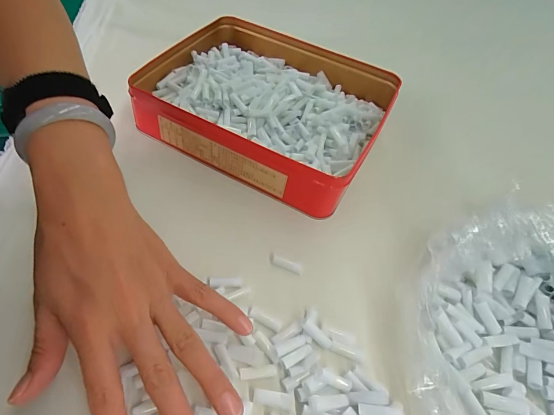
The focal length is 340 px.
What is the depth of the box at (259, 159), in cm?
37.8
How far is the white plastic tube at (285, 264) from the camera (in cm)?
28.8
